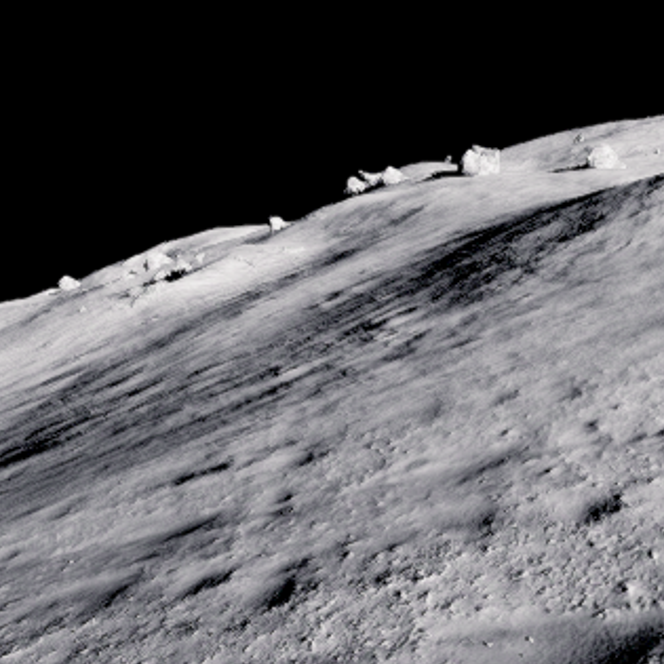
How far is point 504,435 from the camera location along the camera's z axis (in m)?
9.25

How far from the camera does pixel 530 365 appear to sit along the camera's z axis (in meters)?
11.9

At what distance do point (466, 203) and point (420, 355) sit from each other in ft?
126

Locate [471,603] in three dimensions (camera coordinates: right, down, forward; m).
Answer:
(1.17, 2.30, 5.42)

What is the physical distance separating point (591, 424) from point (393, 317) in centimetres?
1103

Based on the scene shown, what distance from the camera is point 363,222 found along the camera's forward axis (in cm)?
5857

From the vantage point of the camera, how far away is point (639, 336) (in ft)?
38.7

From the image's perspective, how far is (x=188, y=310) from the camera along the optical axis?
38980 mm

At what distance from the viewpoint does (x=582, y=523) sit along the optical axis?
643cm

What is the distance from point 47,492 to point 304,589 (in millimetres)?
8123

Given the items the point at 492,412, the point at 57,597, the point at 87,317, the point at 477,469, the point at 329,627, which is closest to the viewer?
the point at 329,627

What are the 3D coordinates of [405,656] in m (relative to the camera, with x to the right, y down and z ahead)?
(0.57, 2.49, 4.86)

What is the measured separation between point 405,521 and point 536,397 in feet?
13.1

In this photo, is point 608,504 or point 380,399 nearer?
point 608,504

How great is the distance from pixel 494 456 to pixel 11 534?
7479 mm

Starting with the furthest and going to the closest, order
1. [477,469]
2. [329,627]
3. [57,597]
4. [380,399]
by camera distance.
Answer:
[380,399]
[477,469]
[57,597]
[329,627]

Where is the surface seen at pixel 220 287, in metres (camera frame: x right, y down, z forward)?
(-7.03, -2.51, 42.90)

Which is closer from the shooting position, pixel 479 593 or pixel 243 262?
pixel 479 593

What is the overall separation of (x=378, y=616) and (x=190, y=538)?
3.59 metres

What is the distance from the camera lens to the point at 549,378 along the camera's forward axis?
11.0 meters

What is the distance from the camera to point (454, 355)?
14.0 metres

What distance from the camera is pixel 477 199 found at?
2053 inches

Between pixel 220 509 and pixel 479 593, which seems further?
pixel 220 509
